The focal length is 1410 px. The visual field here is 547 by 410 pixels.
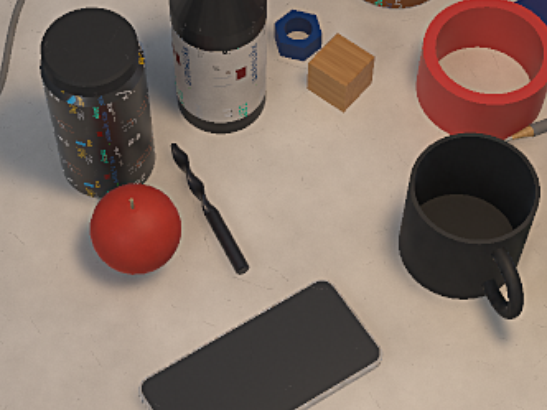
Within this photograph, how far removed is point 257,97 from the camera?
100.8cm

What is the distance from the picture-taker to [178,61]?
974 millimetres

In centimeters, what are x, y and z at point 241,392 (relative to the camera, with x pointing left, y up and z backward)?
(2.1, -12.2, -91.3)

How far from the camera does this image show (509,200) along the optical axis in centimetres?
96.8

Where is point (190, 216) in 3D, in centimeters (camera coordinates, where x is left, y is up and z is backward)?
(5.9, -0.8, -98.9)

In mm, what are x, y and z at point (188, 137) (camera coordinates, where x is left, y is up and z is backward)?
(62, 49, -1022)

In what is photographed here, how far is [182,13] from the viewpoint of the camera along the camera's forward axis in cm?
92.7

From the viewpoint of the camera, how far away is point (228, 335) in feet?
3.063

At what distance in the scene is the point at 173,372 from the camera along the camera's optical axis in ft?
3.016

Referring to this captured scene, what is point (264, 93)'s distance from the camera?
1.020 metres

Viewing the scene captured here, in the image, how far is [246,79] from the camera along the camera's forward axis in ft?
3.201

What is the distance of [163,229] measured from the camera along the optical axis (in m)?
0.928
